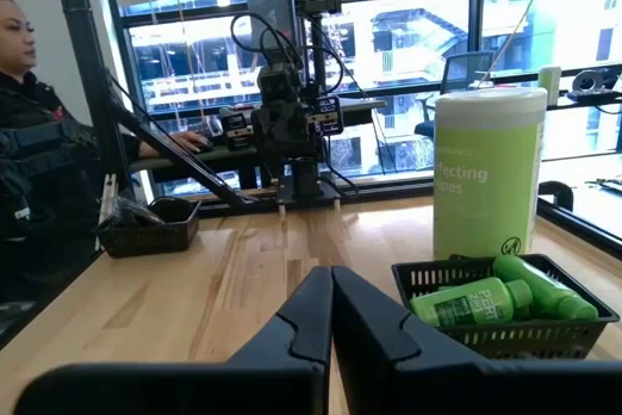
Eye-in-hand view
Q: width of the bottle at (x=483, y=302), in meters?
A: Something like 0.033 meters.
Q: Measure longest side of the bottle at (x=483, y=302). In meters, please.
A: It measures roughly 0.098 meters.
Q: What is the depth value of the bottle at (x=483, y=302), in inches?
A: I'd estimate 12.4 inches.
